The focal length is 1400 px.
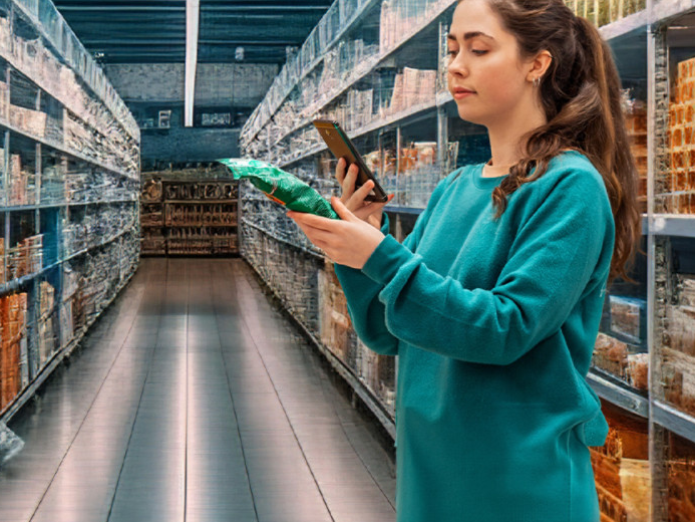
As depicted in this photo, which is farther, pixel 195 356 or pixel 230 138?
pixel 230 138

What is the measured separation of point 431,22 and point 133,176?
896 inches

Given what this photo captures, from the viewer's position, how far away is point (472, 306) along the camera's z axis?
6.29 feet

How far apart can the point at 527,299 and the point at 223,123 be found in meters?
36.5

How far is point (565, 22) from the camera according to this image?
224 centimetres

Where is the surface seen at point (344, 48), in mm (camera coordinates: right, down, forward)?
(-21, -1783, 11925)

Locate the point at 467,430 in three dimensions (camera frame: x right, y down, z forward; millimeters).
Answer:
(182, 256, 2102)

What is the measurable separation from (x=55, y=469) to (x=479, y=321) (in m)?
6.16

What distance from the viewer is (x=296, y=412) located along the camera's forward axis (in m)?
9.90

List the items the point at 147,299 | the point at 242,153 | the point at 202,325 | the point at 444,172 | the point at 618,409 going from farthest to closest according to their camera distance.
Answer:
the point at 242,153, the point at 147,299, the point at 202,325, the point at 444,172, the point at 618,409

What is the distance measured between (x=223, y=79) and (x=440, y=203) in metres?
32.4

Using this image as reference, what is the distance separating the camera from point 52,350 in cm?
1146

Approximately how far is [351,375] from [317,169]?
4.40 m

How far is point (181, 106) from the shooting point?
3693cm

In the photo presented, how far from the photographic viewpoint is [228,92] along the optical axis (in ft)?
112

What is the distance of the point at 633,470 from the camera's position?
358 centimetres

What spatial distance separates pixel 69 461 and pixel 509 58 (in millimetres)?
6209

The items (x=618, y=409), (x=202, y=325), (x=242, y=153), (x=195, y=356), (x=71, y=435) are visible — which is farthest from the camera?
(x=242, y=153)

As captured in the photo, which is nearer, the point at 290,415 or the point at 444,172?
the point at 444,172

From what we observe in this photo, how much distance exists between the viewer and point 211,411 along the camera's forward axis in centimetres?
993

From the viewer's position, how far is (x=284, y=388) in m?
11.1

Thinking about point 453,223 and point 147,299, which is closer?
point 453,223

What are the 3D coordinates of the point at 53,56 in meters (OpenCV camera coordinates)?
(-2.52, -1.74, 12.26)
